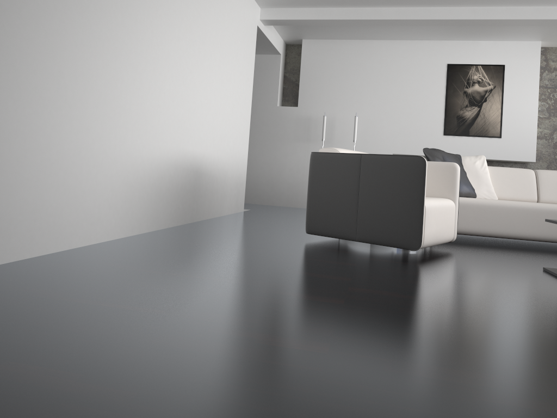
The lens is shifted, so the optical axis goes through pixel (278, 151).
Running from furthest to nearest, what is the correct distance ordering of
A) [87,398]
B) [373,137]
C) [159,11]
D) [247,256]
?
[373,137] → [159,11] → [247,256] → [87,398]

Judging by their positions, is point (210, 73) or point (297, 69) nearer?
point (210, 73)

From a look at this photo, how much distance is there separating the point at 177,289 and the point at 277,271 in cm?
62

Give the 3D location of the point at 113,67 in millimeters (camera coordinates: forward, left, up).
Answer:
(2857, 982, 499)

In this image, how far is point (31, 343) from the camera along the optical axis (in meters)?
1.24

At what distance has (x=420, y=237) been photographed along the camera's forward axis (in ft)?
10.0

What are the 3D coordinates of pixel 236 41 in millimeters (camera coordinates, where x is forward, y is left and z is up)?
(5098, 443, 1174)

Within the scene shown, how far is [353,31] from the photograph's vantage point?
6.61 meters

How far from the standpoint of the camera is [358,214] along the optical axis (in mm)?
3319

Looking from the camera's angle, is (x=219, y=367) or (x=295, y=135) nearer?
(x=219, y=367)

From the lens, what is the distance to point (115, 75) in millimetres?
2874

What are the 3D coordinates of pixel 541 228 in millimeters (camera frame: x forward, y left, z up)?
(4096, -2249, -661)

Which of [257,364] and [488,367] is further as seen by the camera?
[488,367]

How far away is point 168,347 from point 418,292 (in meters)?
1.25

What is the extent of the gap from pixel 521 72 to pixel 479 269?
4.58 meters

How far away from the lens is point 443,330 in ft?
5.23

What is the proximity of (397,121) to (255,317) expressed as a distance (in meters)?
5.57

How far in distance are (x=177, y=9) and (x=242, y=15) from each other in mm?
1702

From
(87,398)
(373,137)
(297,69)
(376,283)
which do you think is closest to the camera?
(87,398)

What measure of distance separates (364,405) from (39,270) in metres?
1.57

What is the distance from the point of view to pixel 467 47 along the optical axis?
6.64 m

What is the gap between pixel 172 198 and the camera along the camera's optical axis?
3.77 m

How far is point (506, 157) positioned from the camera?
21.2 feet
